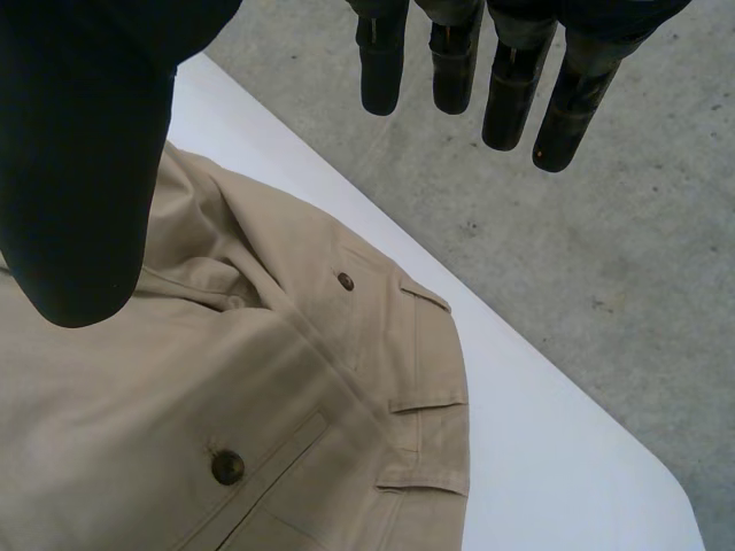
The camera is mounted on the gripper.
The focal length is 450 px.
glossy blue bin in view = No.
range to the spot at pixel <510, 268> = 665 mm.
depth at the spot at pixel <144, 498> = 191 mm.
depth to the dark button seen at <227, 466> = 220 mm.
